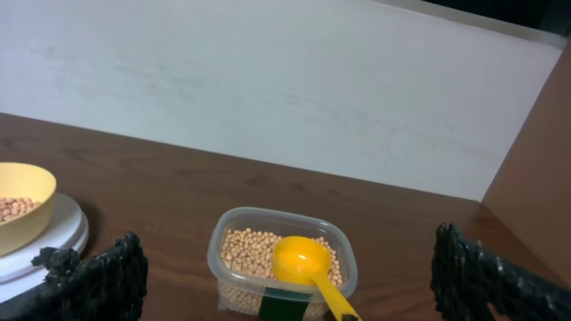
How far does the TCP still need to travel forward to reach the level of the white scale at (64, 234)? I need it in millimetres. 176
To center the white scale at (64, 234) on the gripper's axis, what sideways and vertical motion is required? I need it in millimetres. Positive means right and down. -239, 134
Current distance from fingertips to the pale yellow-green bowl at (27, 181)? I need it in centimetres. 37.3
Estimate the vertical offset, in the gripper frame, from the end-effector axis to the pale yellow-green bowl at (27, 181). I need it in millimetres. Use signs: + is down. 88
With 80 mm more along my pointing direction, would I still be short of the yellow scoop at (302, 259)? Yes.
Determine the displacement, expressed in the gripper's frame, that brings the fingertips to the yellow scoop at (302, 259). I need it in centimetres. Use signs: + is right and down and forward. 2.0, 16.0, 17.1
